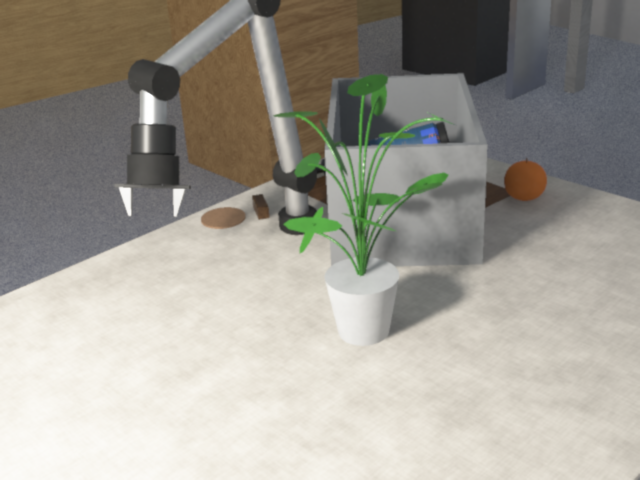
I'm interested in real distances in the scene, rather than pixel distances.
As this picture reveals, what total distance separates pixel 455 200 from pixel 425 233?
0.08m

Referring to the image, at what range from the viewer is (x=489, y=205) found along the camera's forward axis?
5.476 feet

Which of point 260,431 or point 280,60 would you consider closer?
point 260,431

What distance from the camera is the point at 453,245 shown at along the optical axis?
1.45 metres

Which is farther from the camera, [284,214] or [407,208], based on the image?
[284,214]

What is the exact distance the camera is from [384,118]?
68.51 inches

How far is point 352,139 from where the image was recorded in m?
1.76

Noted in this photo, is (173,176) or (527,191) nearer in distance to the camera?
(173,176)

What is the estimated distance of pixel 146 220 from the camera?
3.42 meters

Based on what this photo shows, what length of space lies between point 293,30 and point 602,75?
2.17 m

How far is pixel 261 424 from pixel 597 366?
0.48 m

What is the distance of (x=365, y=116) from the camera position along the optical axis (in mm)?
1740

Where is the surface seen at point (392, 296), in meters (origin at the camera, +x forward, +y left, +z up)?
(1.248, -0.106, -0.082)

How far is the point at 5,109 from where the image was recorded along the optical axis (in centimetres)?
475.7

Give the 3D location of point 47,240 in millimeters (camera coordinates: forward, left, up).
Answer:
(3306, 1053, -2)

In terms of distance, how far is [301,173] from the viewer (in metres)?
1.16

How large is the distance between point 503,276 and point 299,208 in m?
0.40
